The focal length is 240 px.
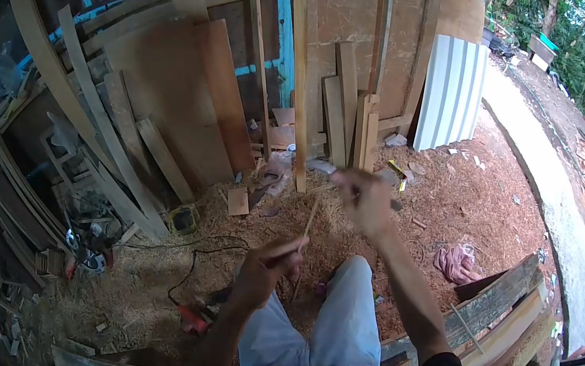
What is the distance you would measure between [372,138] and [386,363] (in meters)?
0.978

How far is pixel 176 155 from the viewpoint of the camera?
105.6cm

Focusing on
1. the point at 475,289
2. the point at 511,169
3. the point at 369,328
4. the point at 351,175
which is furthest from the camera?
the point at 511,169

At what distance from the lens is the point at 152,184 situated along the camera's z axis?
1079mm

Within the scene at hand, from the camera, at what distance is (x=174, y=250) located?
108.3cm

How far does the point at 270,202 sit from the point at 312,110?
0.521 m

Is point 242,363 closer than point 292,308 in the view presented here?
Yes

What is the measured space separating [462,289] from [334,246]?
755 millimetres

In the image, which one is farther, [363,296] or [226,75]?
[226,75]

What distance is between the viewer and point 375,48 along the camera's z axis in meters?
0.988

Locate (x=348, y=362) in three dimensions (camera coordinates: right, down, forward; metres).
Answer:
(0.116, 0.370, 0.387)

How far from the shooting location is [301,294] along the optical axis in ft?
3.491

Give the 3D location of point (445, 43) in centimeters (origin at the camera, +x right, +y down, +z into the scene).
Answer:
(92.4, -82.5, 104.9)

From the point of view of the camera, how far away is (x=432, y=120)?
1385mm

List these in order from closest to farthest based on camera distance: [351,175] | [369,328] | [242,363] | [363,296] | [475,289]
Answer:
[351,175] → [242,363] → [369,328] → [363,296] → [475,289]

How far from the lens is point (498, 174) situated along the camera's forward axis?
4.782 feet

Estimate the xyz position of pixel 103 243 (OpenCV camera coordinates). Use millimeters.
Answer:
(-1095, 363, 1048)

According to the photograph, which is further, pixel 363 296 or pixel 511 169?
pixel 511 169

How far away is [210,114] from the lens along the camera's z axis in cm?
95.8

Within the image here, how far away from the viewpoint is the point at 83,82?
64.9 centimetres

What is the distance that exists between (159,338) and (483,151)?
2.602 metres

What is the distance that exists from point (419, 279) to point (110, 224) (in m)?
1.493

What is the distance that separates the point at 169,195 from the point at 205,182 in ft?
0.716
